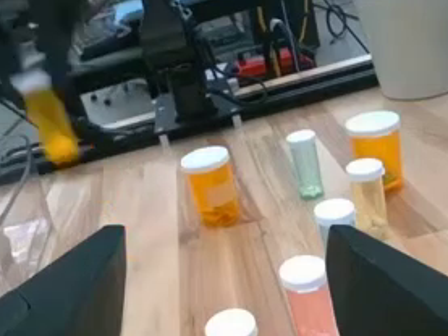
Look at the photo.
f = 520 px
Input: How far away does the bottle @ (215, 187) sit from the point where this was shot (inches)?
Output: 21.7in
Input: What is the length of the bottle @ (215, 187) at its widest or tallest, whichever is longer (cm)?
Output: 8.8cm
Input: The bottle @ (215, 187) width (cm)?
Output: 4.8cm
